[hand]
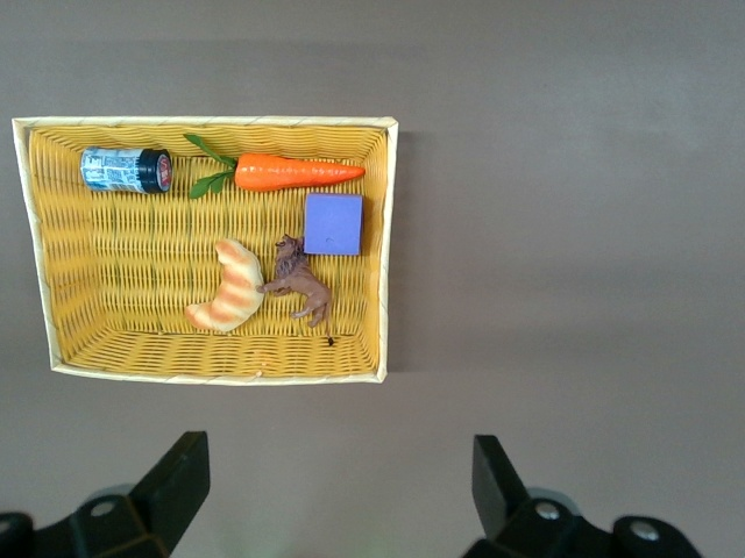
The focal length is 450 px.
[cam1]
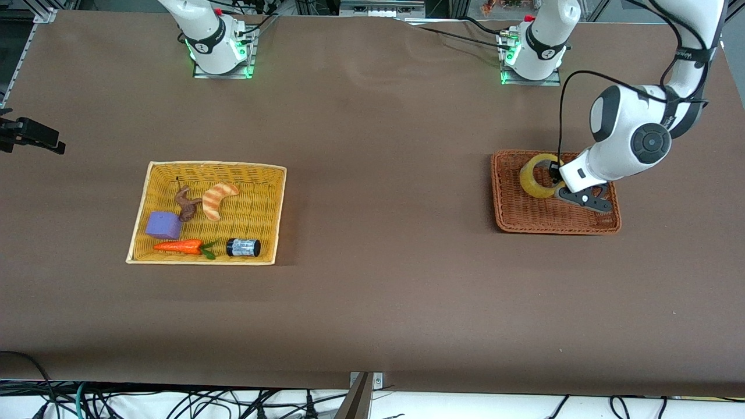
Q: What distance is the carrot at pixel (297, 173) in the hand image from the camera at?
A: 50.2 cm
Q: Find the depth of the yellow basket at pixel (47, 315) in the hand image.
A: 50.4 cm
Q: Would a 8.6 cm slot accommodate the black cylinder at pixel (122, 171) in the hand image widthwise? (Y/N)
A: Y
